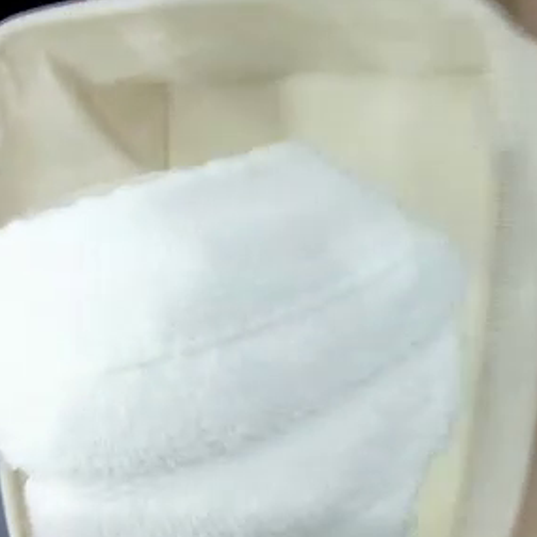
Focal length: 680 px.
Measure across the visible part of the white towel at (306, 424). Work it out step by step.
Physical span ≈ 6.7 cm
Edges: (27, 503), (459, 382)
Span in the image = √((459 − 27)² + (503 − 382)²) = 449 px
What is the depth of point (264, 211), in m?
0.086
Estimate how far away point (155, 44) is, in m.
0.272
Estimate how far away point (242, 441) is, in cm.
8.4
